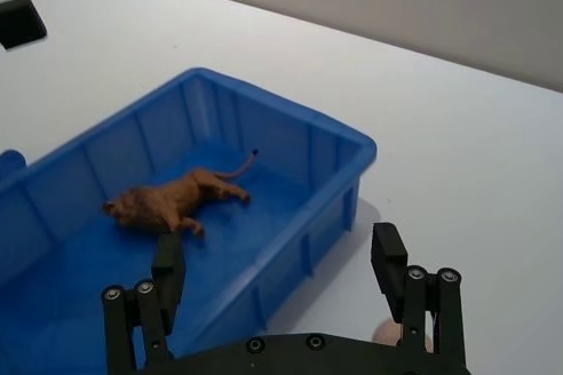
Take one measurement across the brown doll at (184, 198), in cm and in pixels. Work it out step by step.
True size ~ 4.2 cm
Edges: (178, 179), (196, 233)
Size in the image = sqrt((196 - 178)**2 + (233 - 179)**2) = 57 px
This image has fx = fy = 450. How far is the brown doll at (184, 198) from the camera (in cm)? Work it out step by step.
Distance from the camera = focal length * true size / size in the image = 450 * 4.2 / 57 = 33.2 cm
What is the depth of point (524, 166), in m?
0.360
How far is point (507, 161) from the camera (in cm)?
36.7
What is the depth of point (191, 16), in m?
0.627
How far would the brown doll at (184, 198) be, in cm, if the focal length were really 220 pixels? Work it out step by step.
Distance from the camera = focal length * true size / size in the image = 220 * 4.2 / 57 = 16.2 cm
